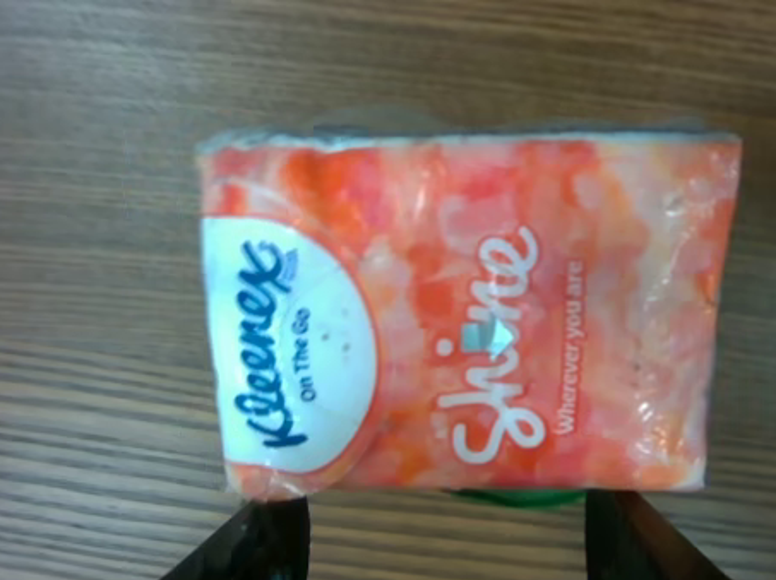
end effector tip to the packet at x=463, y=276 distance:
4.7 centimeters
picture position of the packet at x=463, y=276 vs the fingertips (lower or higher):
higher
